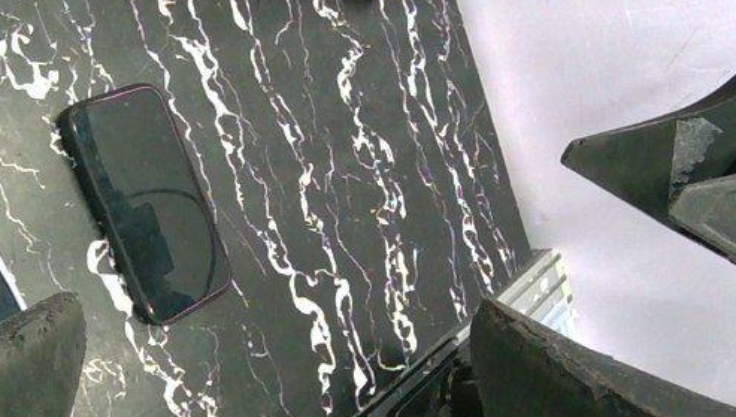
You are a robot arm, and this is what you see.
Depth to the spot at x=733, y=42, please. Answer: 674 millimeters
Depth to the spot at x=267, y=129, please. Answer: 509 millimeters
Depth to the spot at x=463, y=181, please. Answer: 724 millimeters
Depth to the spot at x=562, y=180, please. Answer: 817 millimeters
